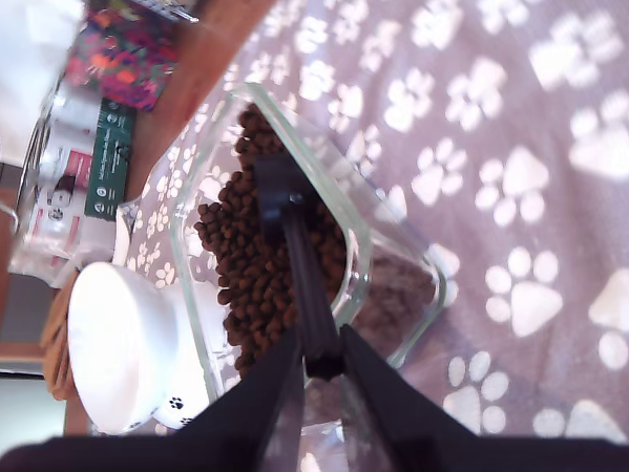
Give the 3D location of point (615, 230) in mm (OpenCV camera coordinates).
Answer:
(98, -2, 156)

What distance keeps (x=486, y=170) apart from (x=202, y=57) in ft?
1.516

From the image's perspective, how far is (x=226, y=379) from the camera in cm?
23.3

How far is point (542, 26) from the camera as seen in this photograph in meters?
0.199

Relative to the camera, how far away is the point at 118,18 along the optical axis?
2.092ft

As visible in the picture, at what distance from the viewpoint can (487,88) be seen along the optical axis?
0.214 metres

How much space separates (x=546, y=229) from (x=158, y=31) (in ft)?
2.153

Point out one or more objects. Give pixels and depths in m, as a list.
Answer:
- black spoon [277, 180]: 0.228 m
- cat food [249, 269]: 0.265 m
- white food bowl [118, 342]: 0.360 m

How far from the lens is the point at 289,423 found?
10.2cm

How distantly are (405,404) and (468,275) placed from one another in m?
0.121

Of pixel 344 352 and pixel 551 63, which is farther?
pixel 551 63

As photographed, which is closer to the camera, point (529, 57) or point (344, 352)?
point (344, 352)

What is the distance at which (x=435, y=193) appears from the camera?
22.3 centimetres

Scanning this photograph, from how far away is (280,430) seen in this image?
0.094m

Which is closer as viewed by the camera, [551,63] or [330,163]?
[551,63]

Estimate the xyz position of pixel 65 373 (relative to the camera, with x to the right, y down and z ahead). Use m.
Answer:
(-0.343, 0.191, 0.658)

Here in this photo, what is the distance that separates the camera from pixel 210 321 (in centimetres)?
25.9

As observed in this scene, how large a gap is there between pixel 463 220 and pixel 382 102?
9.9 cm
